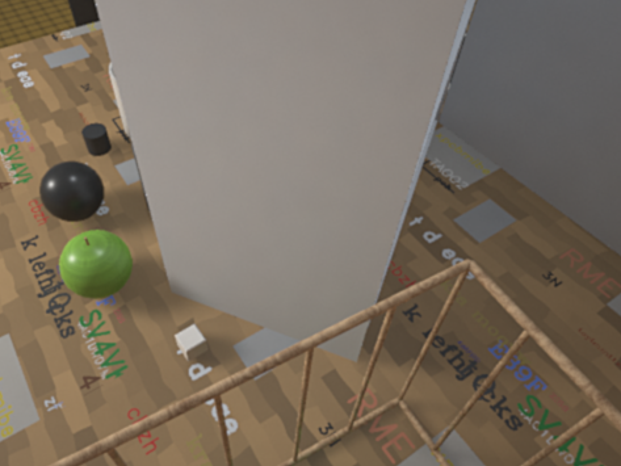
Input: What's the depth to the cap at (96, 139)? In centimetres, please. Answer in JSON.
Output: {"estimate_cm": 61.3}
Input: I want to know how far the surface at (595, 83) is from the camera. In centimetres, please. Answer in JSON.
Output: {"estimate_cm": 51.9}
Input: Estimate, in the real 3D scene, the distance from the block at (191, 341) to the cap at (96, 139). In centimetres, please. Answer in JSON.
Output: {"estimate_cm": 30.5}
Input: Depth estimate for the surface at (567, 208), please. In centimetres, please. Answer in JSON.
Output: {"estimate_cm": 60.7}
